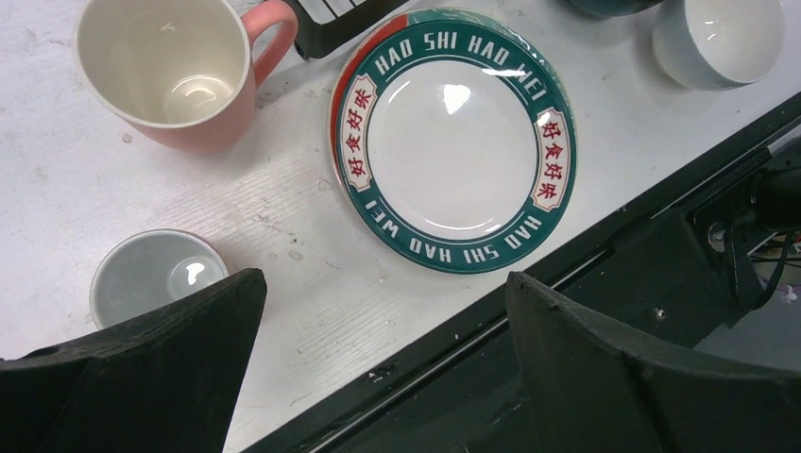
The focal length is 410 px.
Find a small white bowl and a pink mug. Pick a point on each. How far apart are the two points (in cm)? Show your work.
Small white bowl: pixel (162, 264), depth ≈ 27.3 cm
Pink mug: pixel (174, 75), depth ≈ 28.7 cm
Difference in the image plane ≈ 13.3 cm
Depth difference = 28.7 - 27.3 = 1.4 cm
Total distance = √(difference in the image plane² + depth difference²) = √(13.3² + 1.4²) = 13.4 cm
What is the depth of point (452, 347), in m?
0.348
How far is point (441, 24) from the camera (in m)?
0.320
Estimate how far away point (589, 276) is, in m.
0.384
